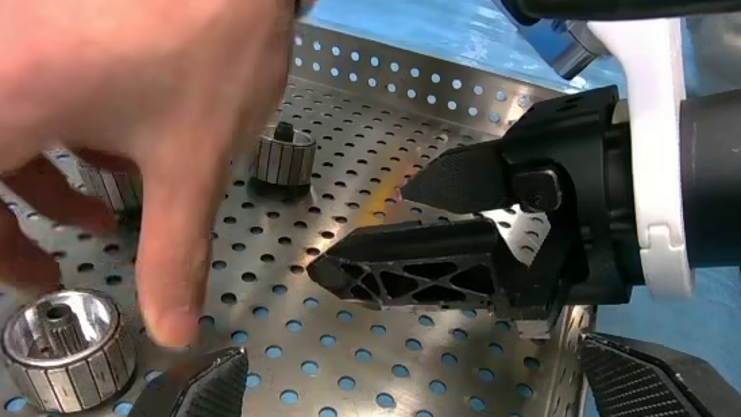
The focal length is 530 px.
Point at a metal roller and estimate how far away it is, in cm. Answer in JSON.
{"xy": [66, 343], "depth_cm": 16.6}
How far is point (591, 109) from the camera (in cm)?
14.7
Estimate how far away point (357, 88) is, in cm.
34.9
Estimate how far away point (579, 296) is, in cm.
16.0
